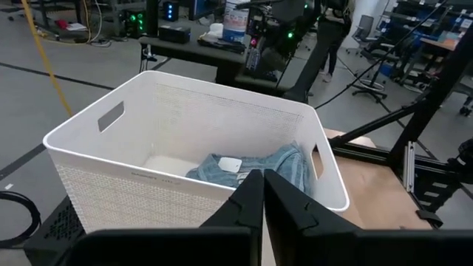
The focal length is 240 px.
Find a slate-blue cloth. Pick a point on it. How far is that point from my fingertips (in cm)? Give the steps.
Where the fingertips would meet: at (260, 177), depth ≈ 11.0 cm
Slate-blue cloth: at (286, 162), depth ≈ 44.7 cm
Forward = object depth - fingertip depth = 44.7 - 11.0 = 33.7 cm
Right of the fingertips ≈ 7.9 cm
Down from the fingertips ≈ 3.1 cm
Total distance = sqrt(forward^2 + right^2 + down^2) = sqrt(33.7^2 + 7.9^2 + 3.1^2) = 34.8 cm
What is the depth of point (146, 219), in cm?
32.0
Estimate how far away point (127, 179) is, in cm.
27.6
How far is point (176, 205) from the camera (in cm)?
29.3
